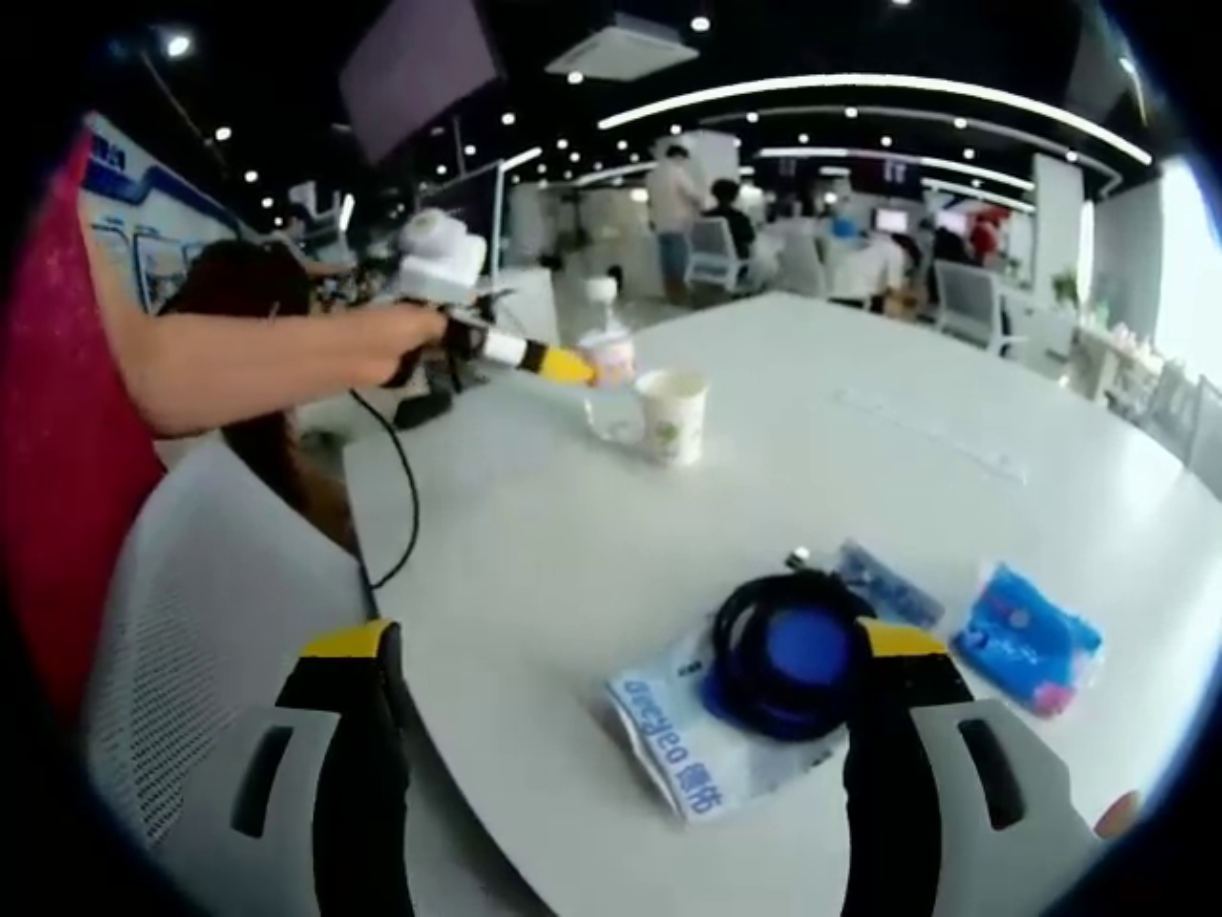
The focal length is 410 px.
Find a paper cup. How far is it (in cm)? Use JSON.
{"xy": [673, 400], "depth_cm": 36.9}
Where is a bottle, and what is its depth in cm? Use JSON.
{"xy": [608, 348], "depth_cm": 41.0}
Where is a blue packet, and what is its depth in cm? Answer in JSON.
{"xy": [892, 597], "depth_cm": 21.8}
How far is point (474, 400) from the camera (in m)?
0.610
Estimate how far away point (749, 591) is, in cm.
24.7
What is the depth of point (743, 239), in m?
2.613
